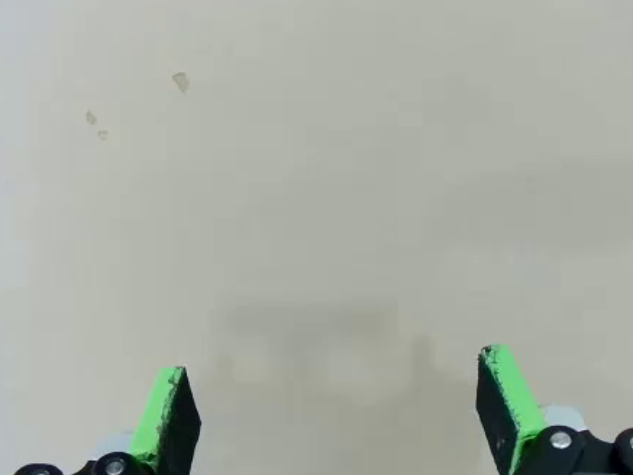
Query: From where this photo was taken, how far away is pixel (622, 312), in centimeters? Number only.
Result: 22.4
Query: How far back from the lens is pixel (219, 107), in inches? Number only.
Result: 10.6
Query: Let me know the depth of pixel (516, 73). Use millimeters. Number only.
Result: 244
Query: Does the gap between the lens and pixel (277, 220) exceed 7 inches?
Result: Yes
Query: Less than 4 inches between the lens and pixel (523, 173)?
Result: No
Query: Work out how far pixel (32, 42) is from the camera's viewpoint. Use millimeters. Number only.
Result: 295
